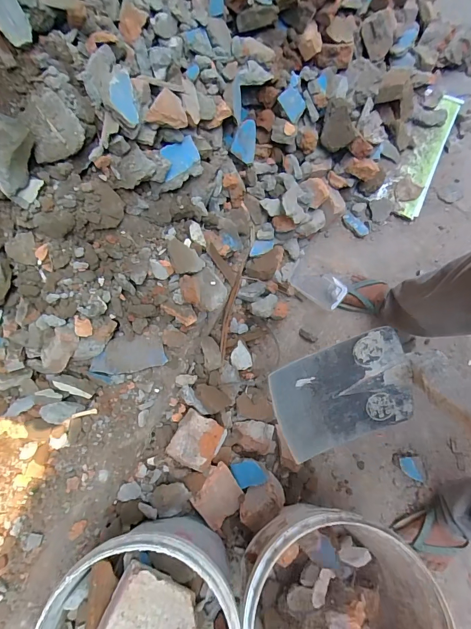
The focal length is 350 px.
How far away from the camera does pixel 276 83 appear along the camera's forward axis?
2.975ft

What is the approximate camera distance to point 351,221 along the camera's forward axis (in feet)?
3.815

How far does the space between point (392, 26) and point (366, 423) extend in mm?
1195

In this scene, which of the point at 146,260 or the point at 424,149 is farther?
the point at 424,149

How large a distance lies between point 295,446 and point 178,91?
71.2 centimetres

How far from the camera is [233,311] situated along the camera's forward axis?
3.342ft

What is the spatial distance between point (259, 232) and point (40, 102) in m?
0.594

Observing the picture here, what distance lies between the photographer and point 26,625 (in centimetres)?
68.4

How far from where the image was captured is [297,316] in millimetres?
1052

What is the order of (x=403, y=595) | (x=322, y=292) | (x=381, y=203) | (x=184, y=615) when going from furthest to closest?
(x=381, y=203) > (x=322, y=292) > (x=403, y=595) > (x=184, y=615)

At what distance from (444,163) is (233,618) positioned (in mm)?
1385

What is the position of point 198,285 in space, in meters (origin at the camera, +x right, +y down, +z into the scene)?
(-0.084, -0.065, 0.801)

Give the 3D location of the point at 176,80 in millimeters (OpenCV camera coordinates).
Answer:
(-133, -528, 801)

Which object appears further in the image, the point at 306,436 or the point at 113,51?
the point at 113,51

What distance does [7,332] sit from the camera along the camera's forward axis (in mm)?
721

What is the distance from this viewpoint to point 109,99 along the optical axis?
0.631 metres

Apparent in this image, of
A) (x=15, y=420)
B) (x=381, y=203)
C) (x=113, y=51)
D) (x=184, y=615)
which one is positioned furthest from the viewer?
(x=381, y=203)

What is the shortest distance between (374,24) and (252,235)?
730 mm

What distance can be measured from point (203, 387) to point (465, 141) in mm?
1237

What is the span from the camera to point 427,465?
3.018ft

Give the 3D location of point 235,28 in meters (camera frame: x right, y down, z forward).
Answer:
(-0.001, -0.687, 0.854)

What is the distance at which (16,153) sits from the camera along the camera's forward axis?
0.582m

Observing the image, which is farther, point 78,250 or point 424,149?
point 424,149
